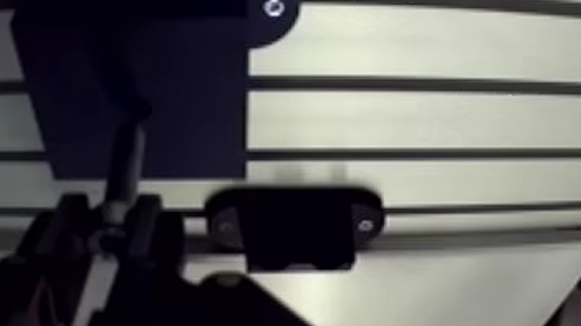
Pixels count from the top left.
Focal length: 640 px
the small black holder near 297,225 distance from the point at 312,88 (inches): 3.5
sensor-to-small black holder near 297,225 distance (inches): 14.0
farther target (the point at 242,133, the point at 437,171): point at 437,171
deeper object, the point at 513,196 vs the point at 30,153: point at 513,196
deeper of the point at 293,285 and the point at 312,88: point at 293,285
lens-to-point at 202,108 distance (inches): 8.3
